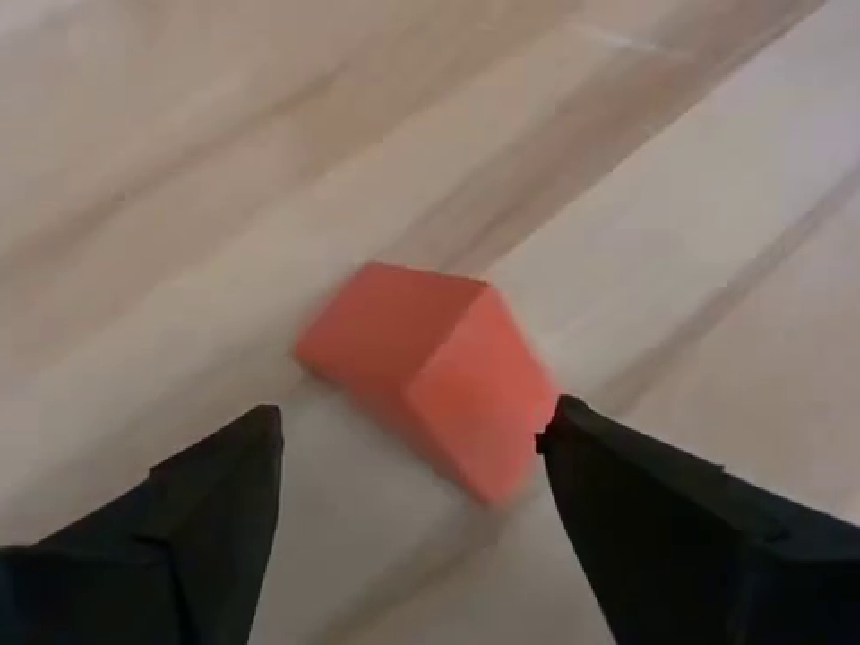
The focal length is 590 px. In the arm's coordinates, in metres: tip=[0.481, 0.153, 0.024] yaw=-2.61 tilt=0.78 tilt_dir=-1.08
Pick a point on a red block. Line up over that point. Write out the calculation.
Red block: pixel (436, 375)
Where the gripper would land: (415, 425)
Gap right in the image ≈ 0.003 m
Gap up in the image ≈ 0.007 m
Image right, in the arm's axes = (cos(yaw), sin(yaw)) = (cos(-2.61), sin(-2.61)) = (-0.862, -0.507)
Image up, in the arm's axes = (-sin(yaw), cos(yaw)) = (0.507, -0.862)
Move = gap right × image right + gap up × image up = 0.003 × (-0.862, -0.507) + 0.007 × (0.507, -0.862) = (0.001, -0.008) m
New position = tip + move = (0.481, 0.153) + (0.001, -0.008) = (0.482, 0.145) m
Length of the move = √(0.001² + (-0.008)²) = 0.008 m
Lined up before moving (within 0.02 m)? 0.008 < 0.02, so yes
